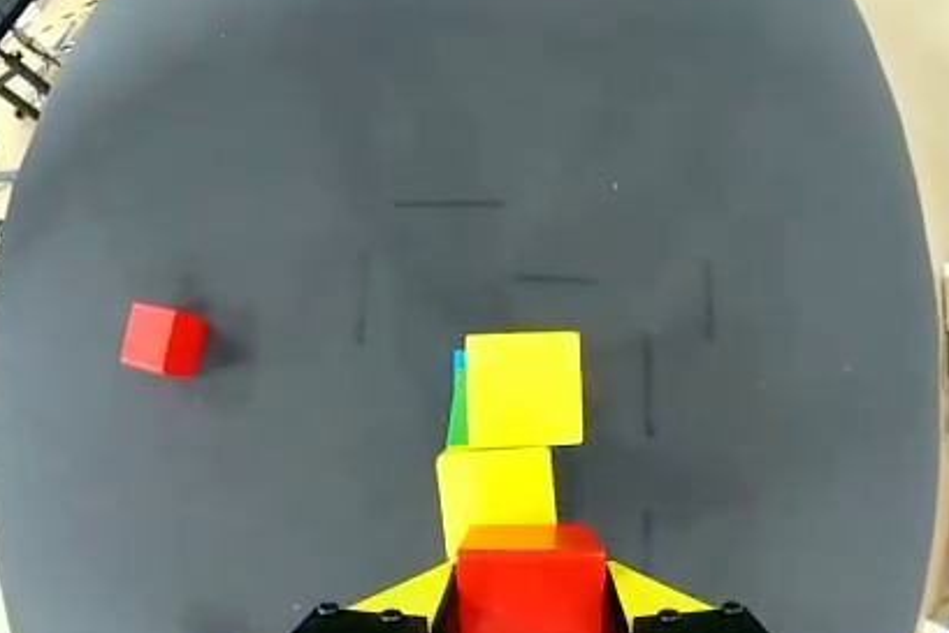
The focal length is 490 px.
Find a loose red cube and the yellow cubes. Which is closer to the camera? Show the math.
Loose red cube: pixel (165, 337), depth ≈ 16.8 cm
Yellow cubes: pixel (523, 388), depth ≈ 12.7 cm
Compare the depths: 12.7 < 16.8
Answer: yellow cubes
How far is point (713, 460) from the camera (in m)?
0.221
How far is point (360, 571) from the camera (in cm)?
20.2
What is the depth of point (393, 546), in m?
0.204
